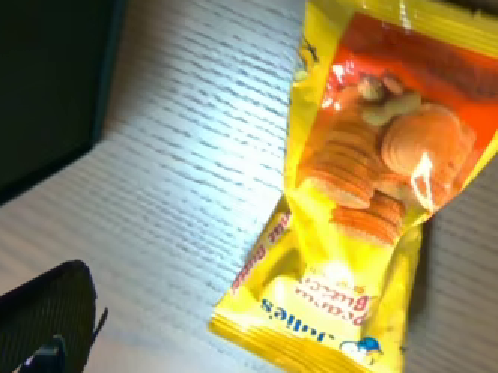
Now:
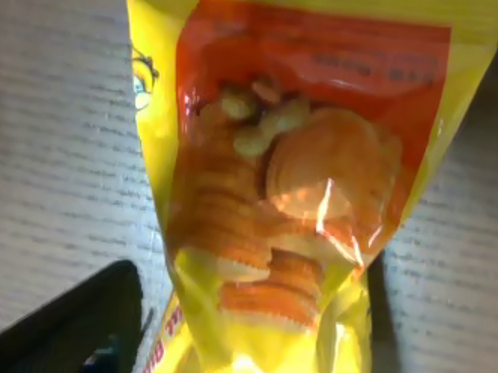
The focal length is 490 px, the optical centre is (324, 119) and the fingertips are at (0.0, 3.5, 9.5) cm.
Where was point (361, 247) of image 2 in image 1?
[433, 199]
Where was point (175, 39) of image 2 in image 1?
[337, 39]
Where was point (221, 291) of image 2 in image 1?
[333, 211]
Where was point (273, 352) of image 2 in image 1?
[361, 257]
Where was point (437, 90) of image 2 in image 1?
out of view
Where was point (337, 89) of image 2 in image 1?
[441, 92]
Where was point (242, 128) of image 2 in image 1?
[371, 106]
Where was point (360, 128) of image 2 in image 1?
[451, 121]
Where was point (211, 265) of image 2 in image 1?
[330, 193]
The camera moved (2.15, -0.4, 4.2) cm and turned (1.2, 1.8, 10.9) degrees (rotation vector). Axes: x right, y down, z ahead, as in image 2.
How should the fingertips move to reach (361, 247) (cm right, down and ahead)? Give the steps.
Same point in image 1: (433, 199)
Lens distortion: small
Without the rotation = (433, 199) rotated by (-1.2, -1.8, -10.9) degrees = (431, 188)
Shift in x = 431 - 361 = 70 px
Pixels from centre = 431 - 324 = 107 px
Depth = (focal length * move right - pixels from centre * move ahead) / shift = (490 * 2.15 - 107 * 4.2) / 70 = (1053.5 - 449.4) / 70 = 604.1 / 70 = 8.6 cm
Right of the camera = (x - centre x) * depth / focal length = (361 - 324) * 8.6 / 490 = 0.6 cm
Down from the camera = (y - centre y) * depth / focal length = (247 - 119) * 8.6 / 490 = 2.2 cm
Offset = (right, down, depth) - fingertips = (0.6, 2.2, 8.6) - (0.0, 3.5, 9.5) = (0.6, -1.3, -0.9) cm
Between the fingers? maybe
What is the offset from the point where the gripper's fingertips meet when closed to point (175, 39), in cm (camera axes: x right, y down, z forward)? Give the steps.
Same point in image 1: (337, 39)
Lens distortion: small
Without the rotation = (337, 39) rotated by (-1.2, -1.8, -10.9) degrees = (307, 50)
Shift in x = 307 - 175 = 132 px
Pixels from centre = 307 - 324 = -17 px
Depth = (focal length * move right - pixels from centre * move ahead) / shift = (490 * 2.15 - (-17) * 4.2) / 132 = (1053.5 - (-71.4)) / 132 = 1124.9 / 132 = 8.5 cm
Right of the camera = (x - centre x) * depth / focal length = (175 - 324) * 8.5 / 490 = -2.6 cm
Down from the camera = (y - centre y) * depth / focal length = (39 - 119) * 8.5 / 490 = -1.4 cm
Offset = (right, down, depth) - fingertips = (-2.6, -1.4, 8.5) - (0.0, 3.5, 9.5) = (-2.6, -4.9, -1.0) cm
Between the fingers? no
